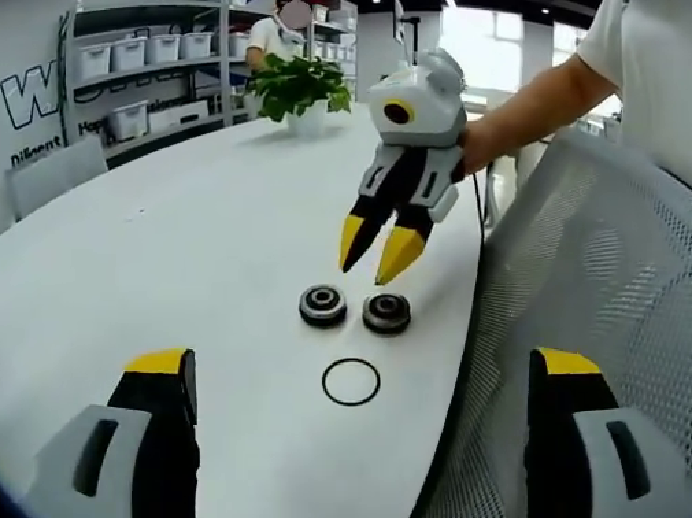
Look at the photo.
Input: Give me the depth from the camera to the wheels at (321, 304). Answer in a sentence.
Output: The camera is separated from the wheels at (321, 304) by 24.9cm.
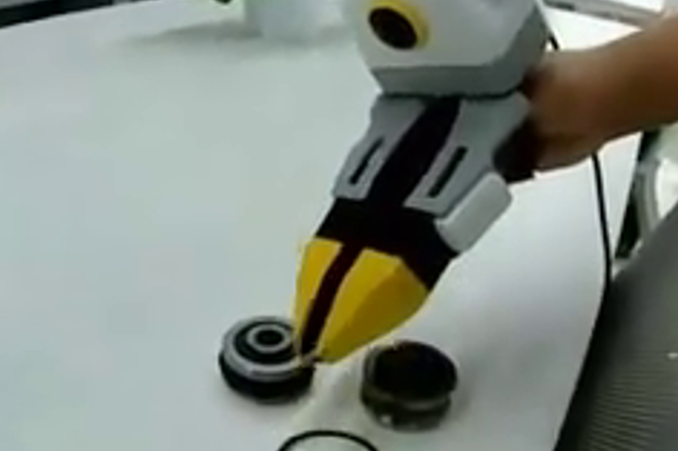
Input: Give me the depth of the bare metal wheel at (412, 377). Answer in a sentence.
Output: The camera is separated from the bare metal wheel at (412, 377) by 26.0cm.
